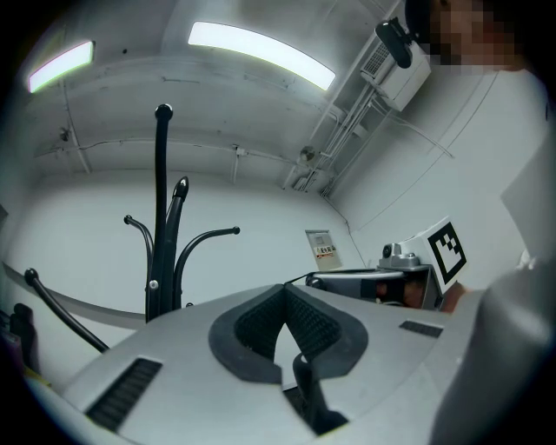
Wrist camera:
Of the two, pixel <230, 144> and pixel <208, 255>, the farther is pixel <230, 144>.
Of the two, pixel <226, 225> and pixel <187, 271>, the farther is pixel <226, 225>.
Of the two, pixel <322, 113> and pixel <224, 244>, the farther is pixel <322, 113>.
